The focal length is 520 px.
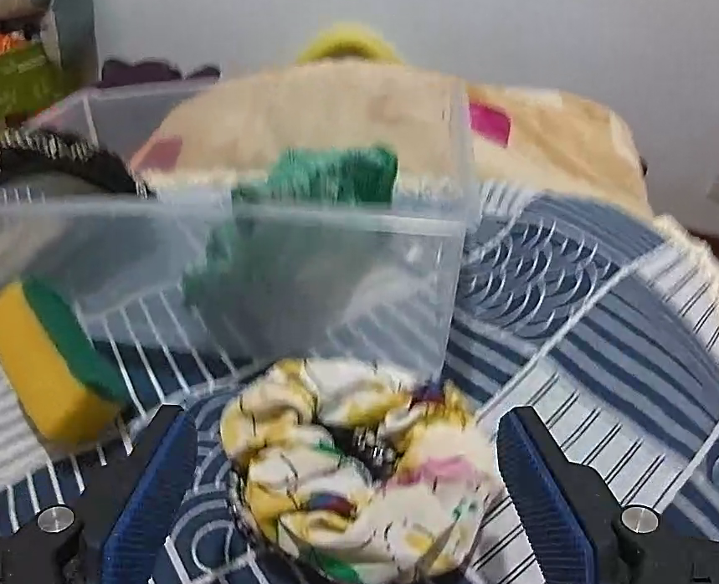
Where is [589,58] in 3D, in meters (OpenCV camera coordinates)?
(0.675, -0.675, 1.294)

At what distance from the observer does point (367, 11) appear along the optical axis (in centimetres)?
134.1

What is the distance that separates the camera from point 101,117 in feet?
1.014

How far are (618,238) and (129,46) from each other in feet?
5.739

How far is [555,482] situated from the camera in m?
0.084

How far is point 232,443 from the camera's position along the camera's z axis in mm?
154

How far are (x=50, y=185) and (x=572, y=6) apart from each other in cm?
146.4

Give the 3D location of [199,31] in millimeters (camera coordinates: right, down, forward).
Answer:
(-503, -829, 1443)

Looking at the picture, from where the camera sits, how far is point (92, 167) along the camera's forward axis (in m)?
0.222

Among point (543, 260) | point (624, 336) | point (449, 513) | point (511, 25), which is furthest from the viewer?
point (511, 25)

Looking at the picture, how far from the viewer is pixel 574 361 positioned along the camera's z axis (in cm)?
18.2

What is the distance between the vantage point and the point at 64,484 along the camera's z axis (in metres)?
0.158

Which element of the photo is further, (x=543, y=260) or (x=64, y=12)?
(x=64, y=12)

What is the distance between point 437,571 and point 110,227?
155 millimetres

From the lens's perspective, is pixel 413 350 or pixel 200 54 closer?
pixel 413 350

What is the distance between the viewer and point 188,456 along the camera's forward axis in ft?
0.337

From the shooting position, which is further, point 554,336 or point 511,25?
point 511,25

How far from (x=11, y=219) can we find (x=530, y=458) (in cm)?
20.1

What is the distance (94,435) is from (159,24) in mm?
1668

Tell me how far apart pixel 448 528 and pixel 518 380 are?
7.4 centimetres

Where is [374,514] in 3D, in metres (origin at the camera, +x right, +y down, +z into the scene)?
(0.004, 0.054, 0.119)

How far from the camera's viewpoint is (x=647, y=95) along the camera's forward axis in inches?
51.74

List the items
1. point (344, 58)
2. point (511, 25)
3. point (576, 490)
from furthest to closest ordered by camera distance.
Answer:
point (344, 58) > point (511, 25) > point (576, 490)
